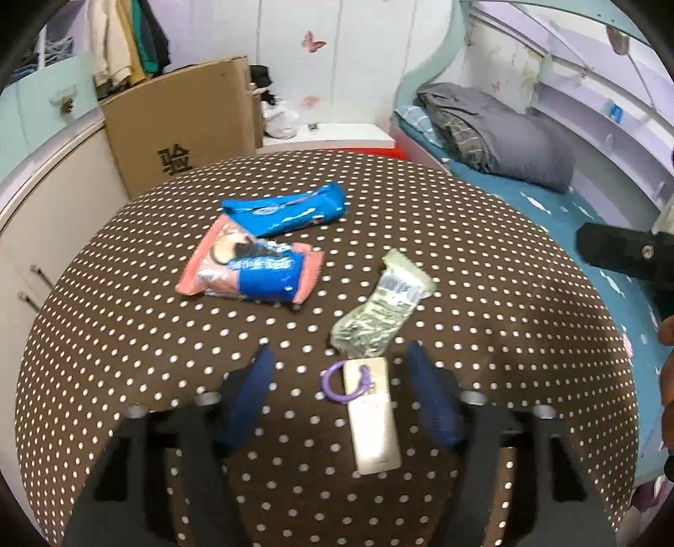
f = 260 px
[INFO] depth to the spot at pixel (336, 304): 148 mm
[INFO] distance from camera to the spot at pixel (270, 455): 95 mm
[INFO] depth of the spot at pixel (276, 163): 253 mm
[INFO] the spot at pixel (303, 409) depth estimate: 110 mm
[INFO] lens-to-spot at pixel (514, 383) distance: 119 mm
[INFO] measured distance the spot at pixel (390, 488) to the spot at pixel (362, 435): 30 mm
[INFO] the spot at pixel (390, 488) depth value: 87 mm
[INFO] the spot at pixel (362, 435) camera depth: 103 mm
